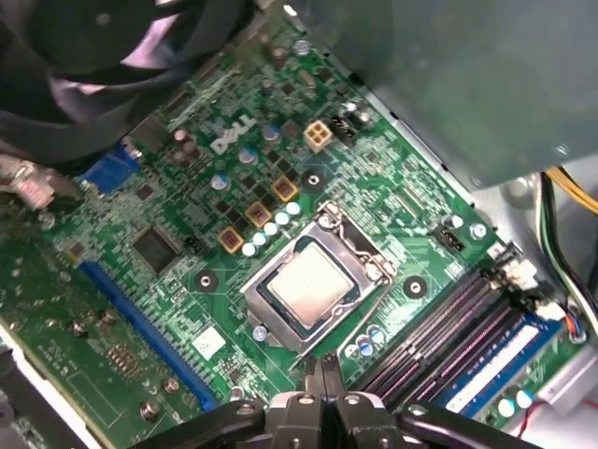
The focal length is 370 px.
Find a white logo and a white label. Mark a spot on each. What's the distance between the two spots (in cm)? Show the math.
White logo: pixel (231, 136), depth ≈ 19.3 cm
White label: pixel (210, 340), depth ≈ 18.6 cm
Gap across the image ≈ 10.5 cm
Depth gap = 19.3 − 18.6 = 0.7 cm
Straight-line distance = √(gap across the image² + depth gap²) = √(10.5² + 0.7²) = 10.5 cm
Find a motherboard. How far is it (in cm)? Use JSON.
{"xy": [264, 229], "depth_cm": 18.3}
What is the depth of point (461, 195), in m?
0.201
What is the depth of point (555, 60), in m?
0.104
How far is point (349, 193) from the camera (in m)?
0.192
